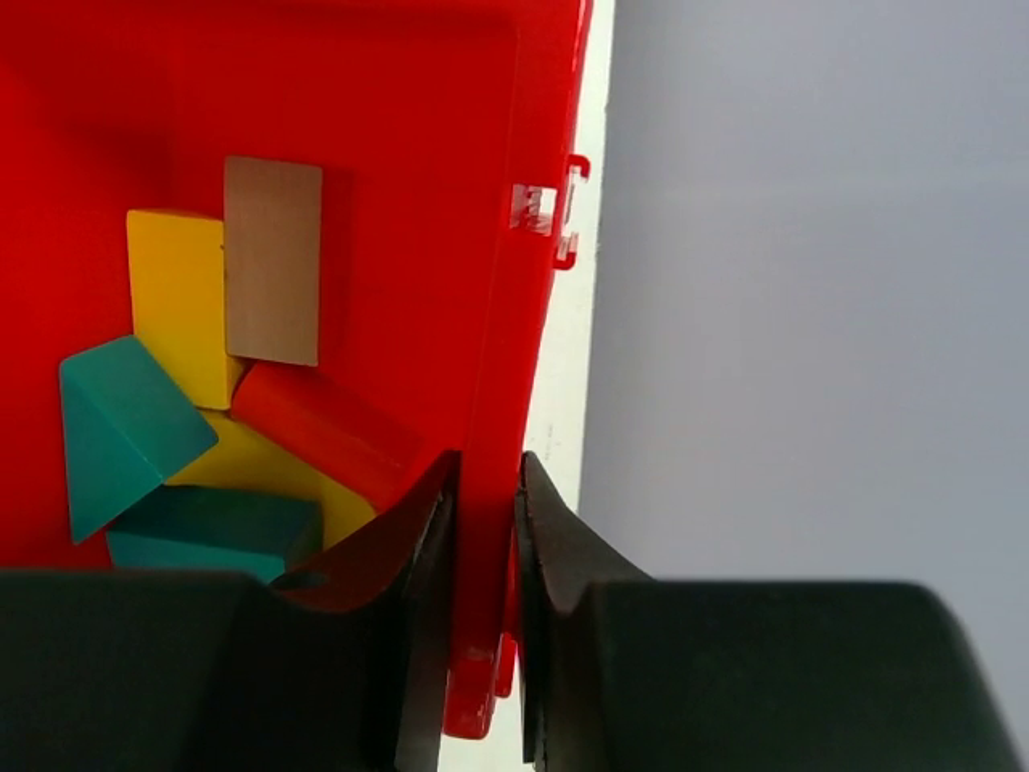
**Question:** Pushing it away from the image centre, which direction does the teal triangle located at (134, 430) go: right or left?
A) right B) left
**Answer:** B)

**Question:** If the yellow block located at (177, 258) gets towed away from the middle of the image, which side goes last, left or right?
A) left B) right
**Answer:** B)

